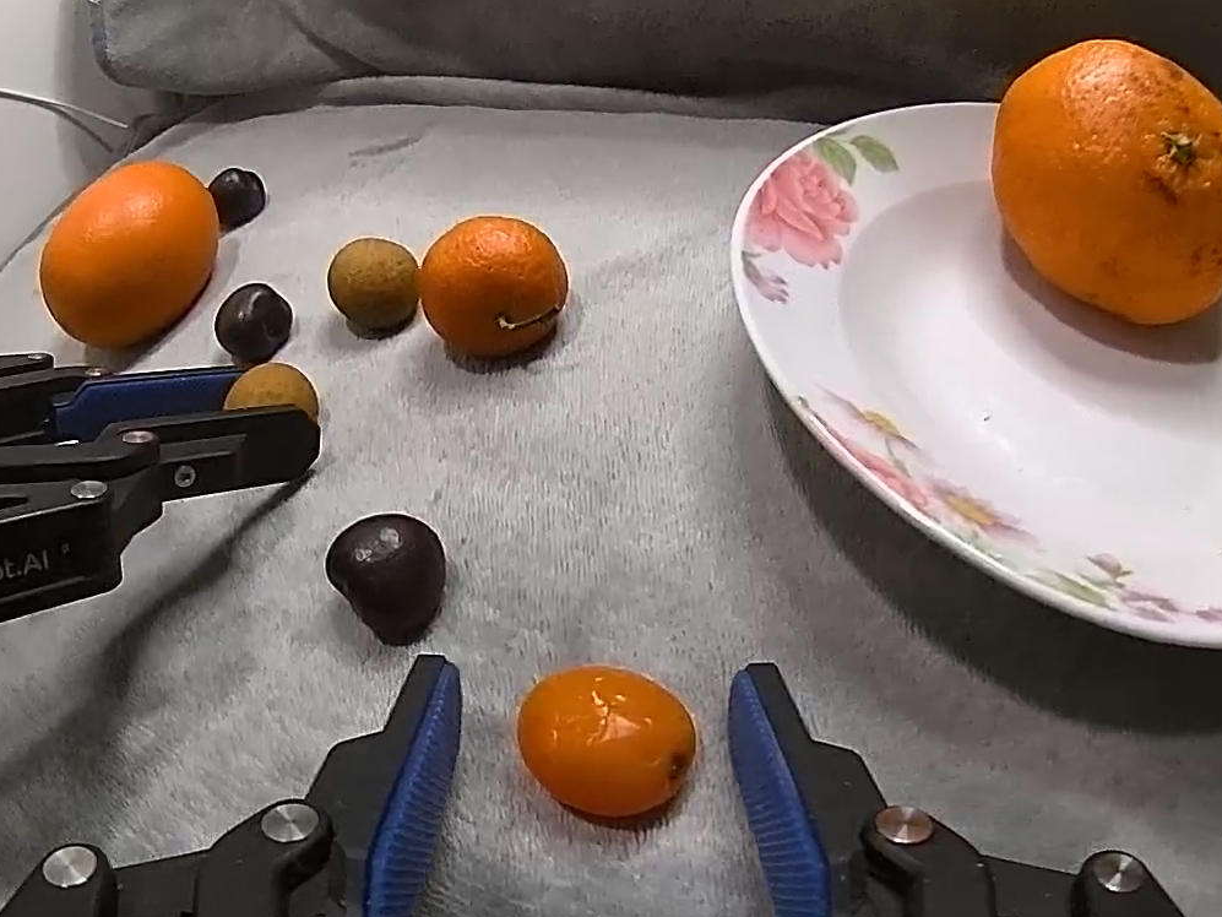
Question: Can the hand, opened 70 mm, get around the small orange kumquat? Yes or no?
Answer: Yes

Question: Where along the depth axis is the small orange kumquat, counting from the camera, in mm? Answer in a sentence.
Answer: The range from the camera to the small orange kumquat is 108 mm.

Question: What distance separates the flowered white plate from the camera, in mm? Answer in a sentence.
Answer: Seen from the camera, the flowered white plate lies at a depth of 137 mm.

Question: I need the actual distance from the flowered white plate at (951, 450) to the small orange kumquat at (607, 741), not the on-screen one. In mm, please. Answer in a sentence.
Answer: The vector from the flowered white plate to the small orange kumquat has a length of 88 mm.

